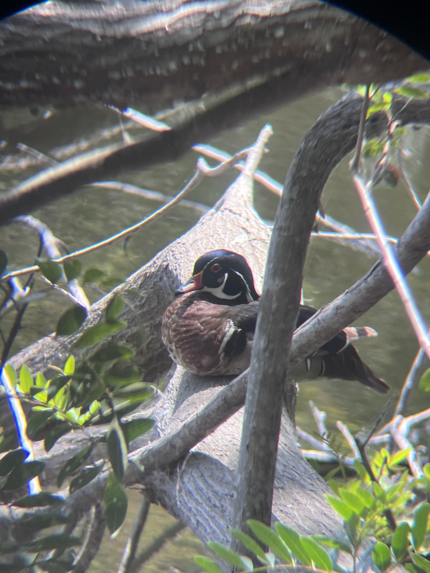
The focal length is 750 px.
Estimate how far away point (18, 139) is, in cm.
60.7
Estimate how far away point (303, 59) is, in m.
0.62
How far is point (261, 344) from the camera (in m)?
0.77
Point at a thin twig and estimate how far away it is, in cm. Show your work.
Pixel: (373, 478)
Edges: (355, 436), (394, 530)
Size in the image = sqrt((394 - 355)^2 + (530 - 436)^2) = 102 px
Real size: about 13.7 cm
Depth = focal length * real size / size in the image = 750 * 13.7 / 102 = 100.7 cm
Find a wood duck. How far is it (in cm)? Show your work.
Pixel: (232, 326)
Edges: (172, 302), (389, 387)
Size in the image = sqrt((389 - 172)^2 + (387 - 302)^2) = 233 px
Real size: about 36.7 cm
Depth = focal length * real size / size in the image = 750 * 36.7 / 233 = 118.1 cm
